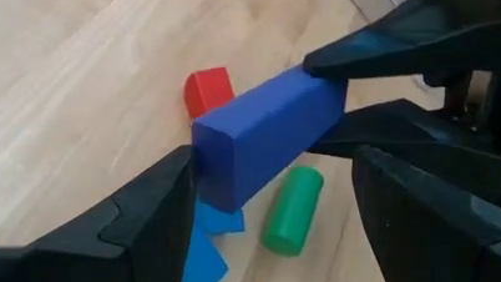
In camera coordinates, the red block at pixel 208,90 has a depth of 28.1 cm.
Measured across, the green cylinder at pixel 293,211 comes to 3.2 cm.
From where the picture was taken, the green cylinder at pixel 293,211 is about 28.8 cm away.
